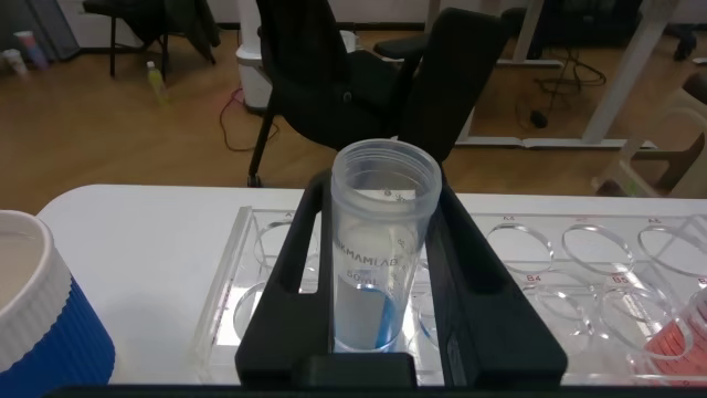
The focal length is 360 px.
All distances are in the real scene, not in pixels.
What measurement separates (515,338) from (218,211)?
0.795ft

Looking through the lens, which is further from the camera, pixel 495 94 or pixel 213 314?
pixel 495 94

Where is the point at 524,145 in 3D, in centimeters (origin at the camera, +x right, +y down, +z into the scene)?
(78.5, -23.3, 157.8)

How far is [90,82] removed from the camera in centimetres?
213.4

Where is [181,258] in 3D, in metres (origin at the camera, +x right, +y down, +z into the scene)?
(-0.114, 0.041, 0.243)

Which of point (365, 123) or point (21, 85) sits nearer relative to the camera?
point (365, 123)

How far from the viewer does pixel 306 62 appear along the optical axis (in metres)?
0.831

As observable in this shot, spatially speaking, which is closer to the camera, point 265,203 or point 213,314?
point 213,314

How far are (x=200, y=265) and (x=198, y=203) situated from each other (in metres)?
0.064

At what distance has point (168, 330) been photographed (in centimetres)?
20.5

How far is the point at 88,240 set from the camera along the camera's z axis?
0.258m

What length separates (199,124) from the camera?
5.777 feet

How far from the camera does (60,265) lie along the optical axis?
0.464 ft

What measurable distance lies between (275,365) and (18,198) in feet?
5.893

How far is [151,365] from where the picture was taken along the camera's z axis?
0.623ft

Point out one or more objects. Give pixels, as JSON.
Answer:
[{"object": "clear plastic rack", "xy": [574, 271]}]

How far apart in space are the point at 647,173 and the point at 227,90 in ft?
6.743

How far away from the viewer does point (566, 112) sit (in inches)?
72.41
